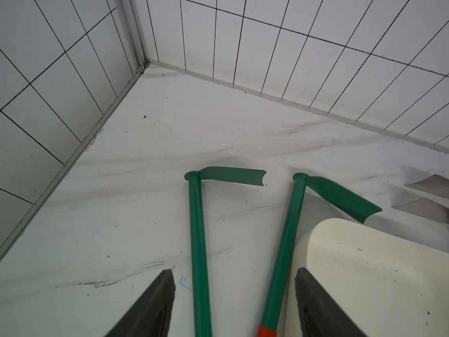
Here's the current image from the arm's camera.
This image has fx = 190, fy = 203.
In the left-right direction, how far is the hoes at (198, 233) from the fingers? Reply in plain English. 0.041 m left to line up with the hoes at (198, 233).
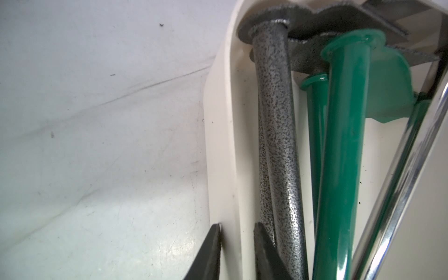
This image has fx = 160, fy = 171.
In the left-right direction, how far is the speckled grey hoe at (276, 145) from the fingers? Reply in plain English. 0.030 m right to line up with the speckled grey hoe at (276, 145).
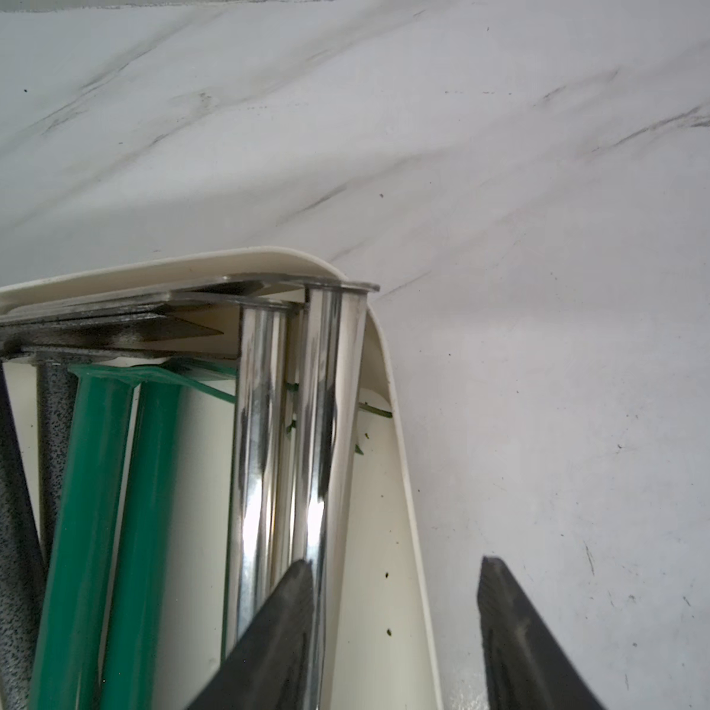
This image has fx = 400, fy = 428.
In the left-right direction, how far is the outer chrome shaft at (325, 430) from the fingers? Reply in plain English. 0.029 m left to line up with the outer chrome shaft at (325, 430).
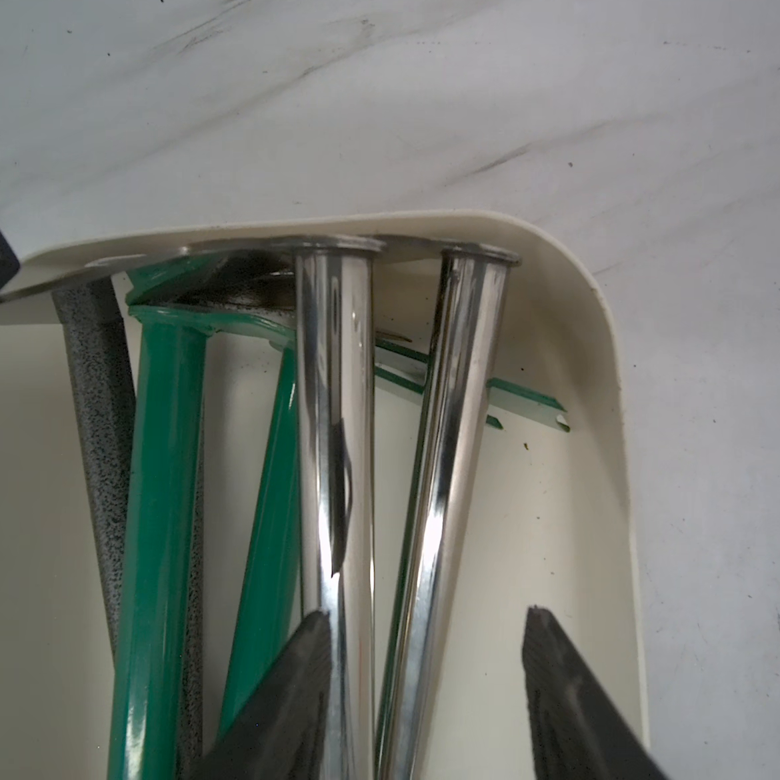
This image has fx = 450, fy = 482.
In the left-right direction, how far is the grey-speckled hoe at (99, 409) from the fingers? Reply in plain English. 0.140 m left to line up with the grey-speckled hoe at (99, 409).
